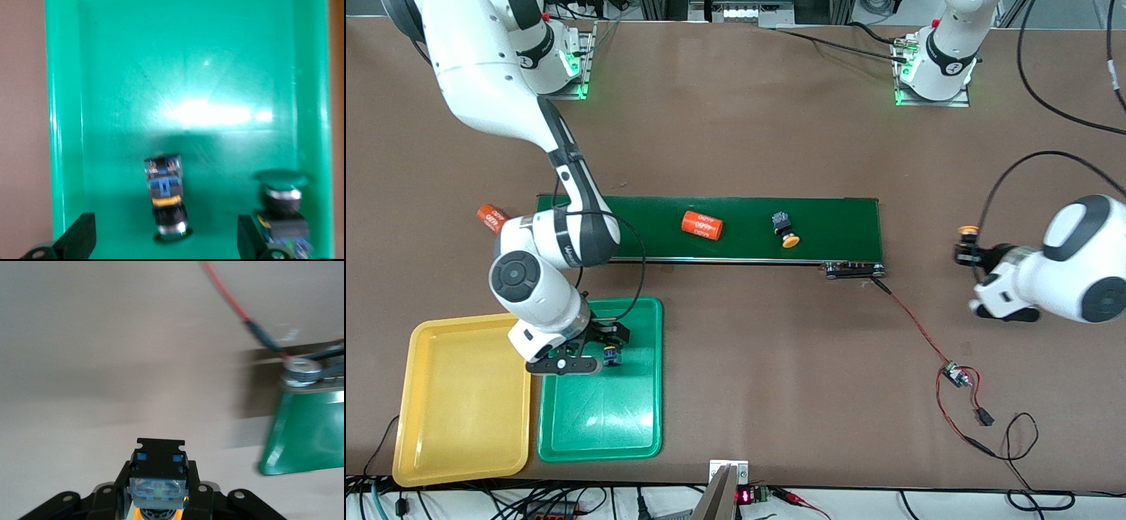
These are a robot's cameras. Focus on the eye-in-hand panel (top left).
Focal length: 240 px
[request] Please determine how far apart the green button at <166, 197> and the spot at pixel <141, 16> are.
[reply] 0.176 metres
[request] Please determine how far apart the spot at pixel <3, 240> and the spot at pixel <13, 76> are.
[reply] 0.170 metres
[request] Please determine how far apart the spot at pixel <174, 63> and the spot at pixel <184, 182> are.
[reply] 0.117 metres
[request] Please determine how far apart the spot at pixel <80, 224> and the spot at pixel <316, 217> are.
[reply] 0.197 metres
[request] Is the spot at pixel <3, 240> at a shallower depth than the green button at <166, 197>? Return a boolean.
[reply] False
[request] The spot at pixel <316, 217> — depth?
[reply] 0.210 metres
